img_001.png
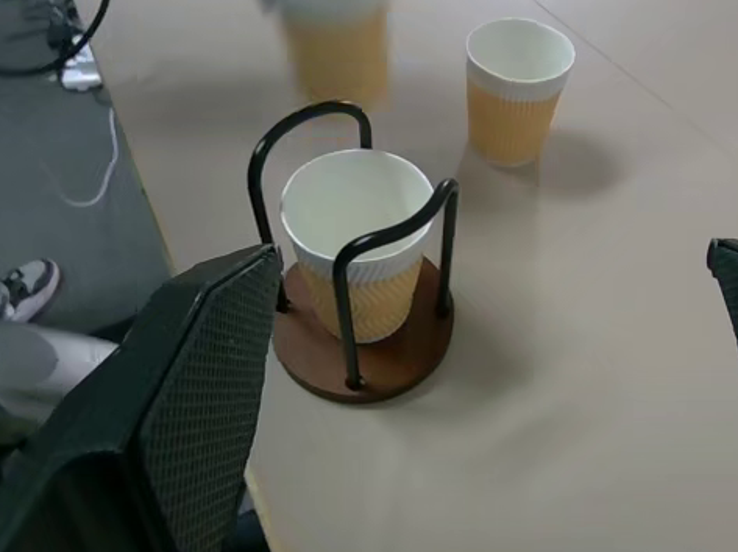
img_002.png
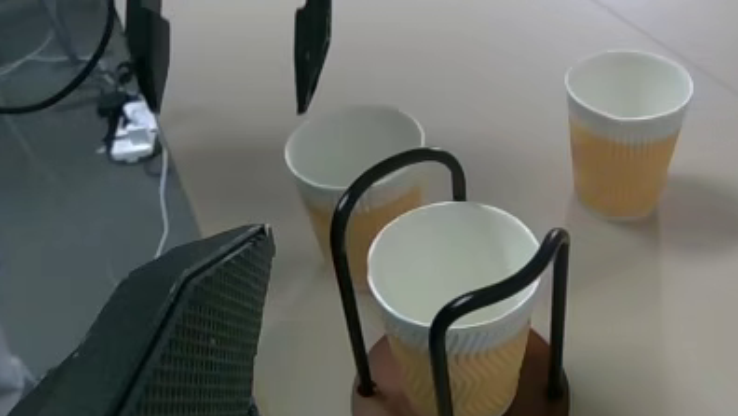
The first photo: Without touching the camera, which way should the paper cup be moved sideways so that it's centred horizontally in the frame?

left

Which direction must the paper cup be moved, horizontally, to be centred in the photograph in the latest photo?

left

